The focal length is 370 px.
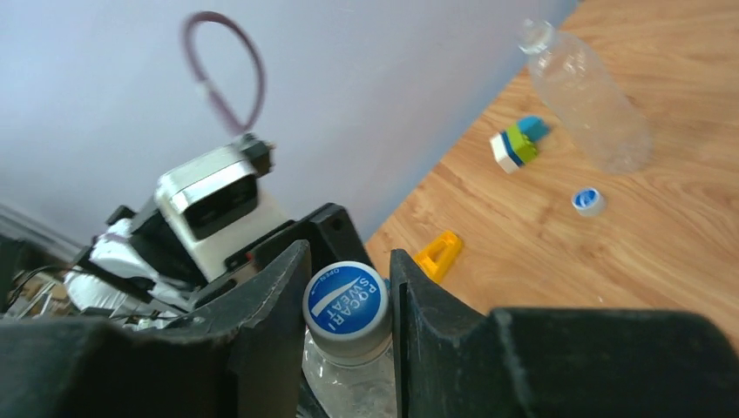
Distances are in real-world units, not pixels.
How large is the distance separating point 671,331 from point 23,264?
2.799 ft

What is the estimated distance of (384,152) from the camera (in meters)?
0.768

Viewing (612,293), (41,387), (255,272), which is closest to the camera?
(41,387)

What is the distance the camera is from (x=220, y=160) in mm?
188

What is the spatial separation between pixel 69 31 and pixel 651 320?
80.1cm

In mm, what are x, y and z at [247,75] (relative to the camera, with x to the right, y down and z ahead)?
(-211, -236, 668)

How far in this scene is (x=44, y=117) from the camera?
622 millimetres

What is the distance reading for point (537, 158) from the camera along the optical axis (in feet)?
1.797

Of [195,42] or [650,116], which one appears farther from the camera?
[195,42]

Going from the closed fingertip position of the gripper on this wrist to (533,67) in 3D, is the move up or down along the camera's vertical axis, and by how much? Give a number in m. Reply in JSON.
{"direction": "up", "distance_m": 0.154}

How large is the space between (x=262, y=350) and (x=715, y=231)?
0.405 meters

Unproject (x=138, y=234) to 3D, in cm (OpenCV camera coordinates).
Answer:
(-15.2, 1.9, 24.9)

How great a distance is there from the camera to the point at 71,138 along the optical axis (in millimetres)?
641

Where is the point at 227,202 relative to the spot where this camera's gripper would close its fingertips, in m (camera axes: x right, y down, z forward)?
(-0.066, -0.020, 0.044)

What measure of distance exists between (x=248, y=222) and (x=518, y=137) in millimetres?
467

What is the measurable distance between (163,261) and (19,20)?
58.8cm

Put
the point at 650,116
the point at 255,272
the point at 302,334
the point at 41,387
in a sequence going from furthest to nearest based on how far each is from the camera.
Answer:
the point at 650,116, the point at 255,272, the point at 302,334, the point at 41,387

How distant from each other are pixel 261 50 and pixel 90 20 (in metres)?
0.264

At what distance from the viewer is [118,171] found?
0.674 metres

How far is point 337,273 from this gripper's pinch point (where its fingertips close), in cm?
2.4

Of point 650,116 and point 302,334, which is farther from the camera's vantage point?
point 650,116

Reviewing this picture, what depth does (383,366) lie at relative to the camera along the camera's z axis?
12.8 cm

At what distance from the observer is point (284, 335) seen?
0.100 metres

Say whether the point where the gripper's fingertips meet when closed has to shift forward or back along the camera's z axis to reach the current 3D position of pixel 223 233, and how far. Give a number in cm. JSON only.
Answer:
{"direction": "forward", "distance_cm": 6.1}

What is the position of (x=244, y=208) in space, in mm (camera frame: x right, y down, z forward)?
(-68, 1, 210)

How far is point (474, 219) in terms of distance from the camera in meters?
0.575

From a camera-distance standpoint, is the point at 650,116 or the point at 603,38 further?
the point at 603,38
